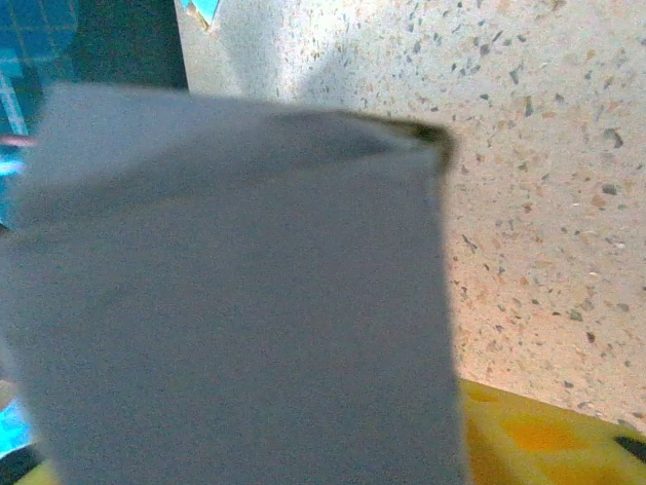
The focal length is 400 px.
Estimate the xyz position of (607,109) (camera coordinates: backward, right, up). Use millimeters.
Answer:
(-81, 58, 27)

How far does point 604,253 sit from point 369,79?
0.106m

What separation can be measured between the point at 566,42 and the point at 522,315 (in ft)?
0.226

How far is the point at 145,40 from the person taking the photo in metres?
0.602

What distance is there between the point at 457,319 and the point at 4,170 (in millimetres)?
681

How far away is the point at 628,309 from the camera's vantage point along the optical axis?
8.5 centimetres

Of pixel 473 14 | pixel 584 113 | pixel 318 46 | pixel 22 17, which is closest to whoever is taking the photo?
pixel 584 113

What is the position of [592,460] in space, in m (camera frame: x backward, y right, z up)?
(-0.057, 0.039, -0.032)

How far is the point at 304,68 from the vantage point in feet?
0.689

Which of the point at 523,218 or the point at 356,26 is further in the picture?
the point at 356,26

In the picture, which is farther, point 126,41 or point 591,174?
point 126,41

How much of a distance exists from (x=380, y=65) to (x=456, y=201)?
2.40 inches

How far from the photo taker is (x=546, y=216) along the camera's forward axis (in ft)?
0.323

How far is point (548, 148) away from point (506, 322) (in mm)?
51

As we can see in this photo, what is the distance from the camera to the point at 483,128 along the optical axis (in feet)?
0.365

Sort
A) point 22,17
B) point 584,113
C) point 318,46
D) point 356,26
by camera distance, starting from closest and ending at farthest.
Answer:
point 584,113 < point 356,26 < point 318,46 < point 22,17

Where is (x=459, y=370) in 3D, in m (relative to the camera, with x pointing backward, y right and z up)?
(-0.143, 0.049, -0.046)

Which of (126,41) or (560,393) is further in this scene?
(126,41)

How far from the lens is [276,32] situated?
23.4 centimetres

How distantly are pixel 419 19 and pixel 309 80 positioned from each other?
91 millimetres

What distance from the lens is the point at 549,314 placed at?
10.3 centimetres

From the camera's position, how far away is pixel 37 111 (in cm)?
57.5

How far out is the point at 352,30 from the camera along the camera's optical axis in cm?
16.1
